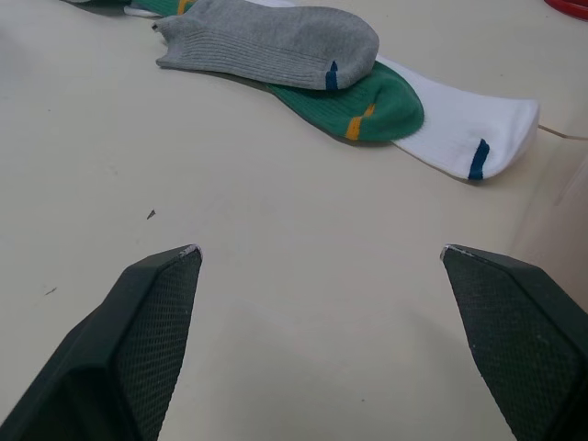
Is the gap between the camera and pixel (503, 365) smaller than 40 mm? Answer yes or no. no
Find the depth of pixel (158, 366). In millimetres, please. 70 mm or so.
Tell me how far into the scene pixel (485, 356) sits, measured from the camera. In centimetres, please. Somewhere near 8.1 cm.
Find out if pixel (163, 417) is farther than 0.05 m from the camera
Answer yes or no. yes
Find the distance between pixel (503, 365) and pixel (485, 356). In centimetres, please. Around 0.7 cm, point to point.
